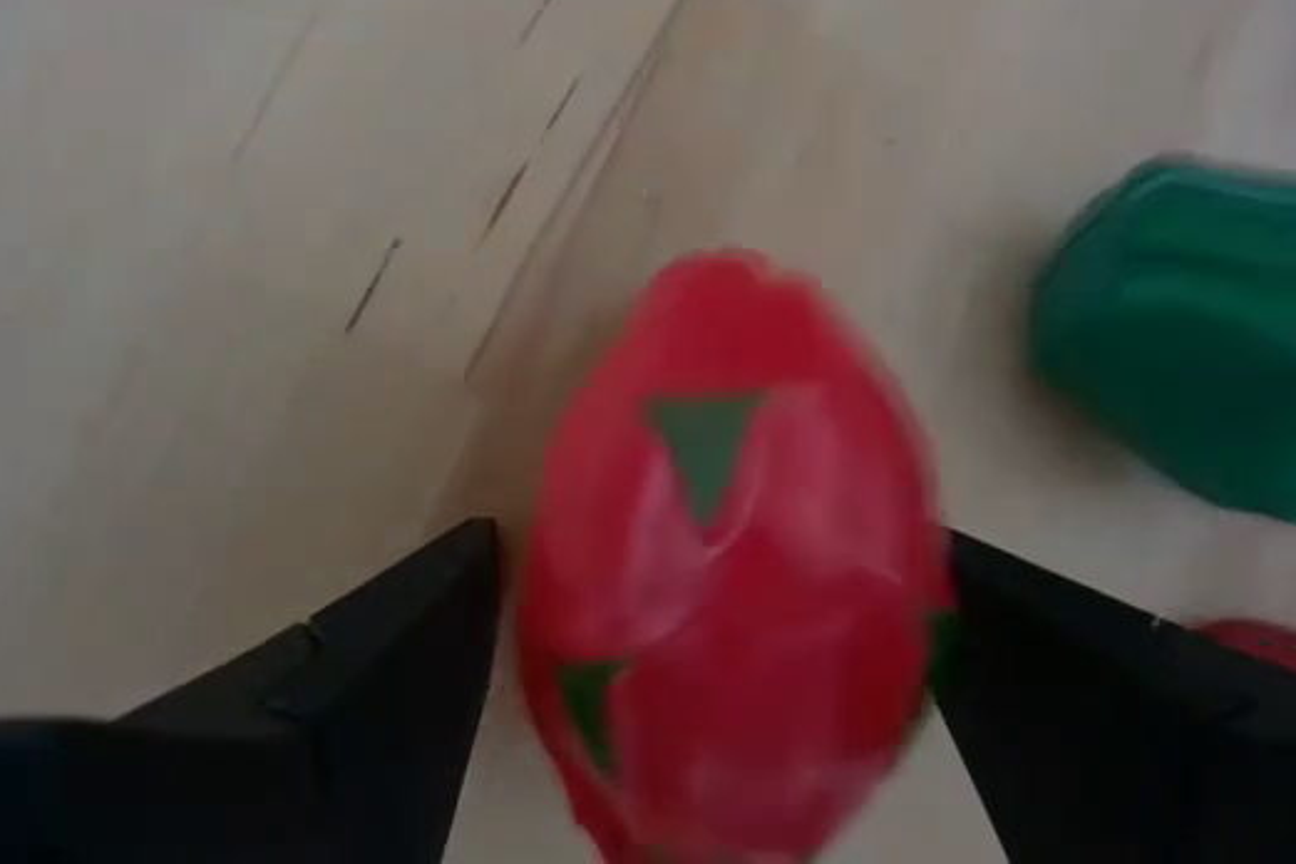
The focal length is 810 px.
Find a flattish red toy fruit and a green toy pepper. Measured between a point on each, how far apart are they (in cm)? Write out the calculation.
Flattish red toy fruit: pixel (736, 612), depth ~ 8.0 cm
Green toy pepper: pixel (1227, 301), depth ~ 10.5 cm
Difference across the image ~ 7.7 cm
Depth difference = 10.5 - 8.0 = 2.5 cm
Straight-line distance = sqrt(difference across the image**2 + depth difference**2) = sqrt(7.7**2 + 2.5**2) = 8.1 cm
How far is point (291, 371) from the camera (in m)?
0.104
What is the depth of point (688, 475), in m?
0.081
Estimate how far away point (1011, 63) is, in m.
0.134
